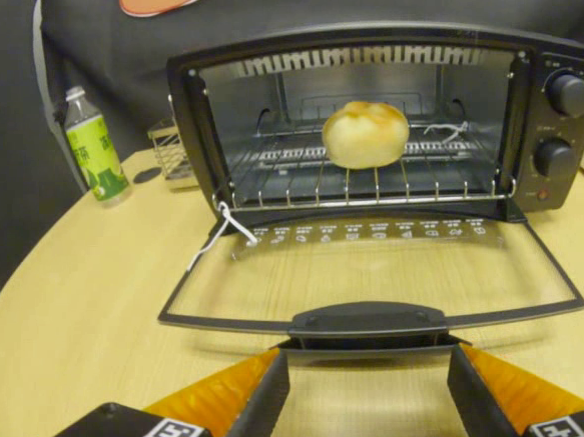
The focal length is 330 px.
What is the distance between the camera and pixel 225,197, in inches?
11.4 inches
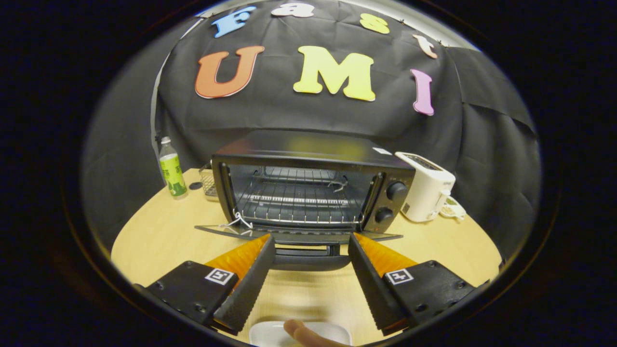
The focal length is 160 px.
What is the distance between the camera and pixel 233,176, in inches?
9.5 inches
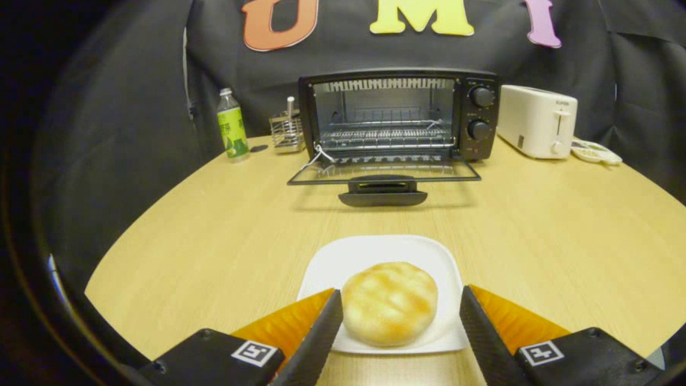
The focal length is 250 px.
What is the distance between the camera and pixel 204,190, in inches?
19.3 inches
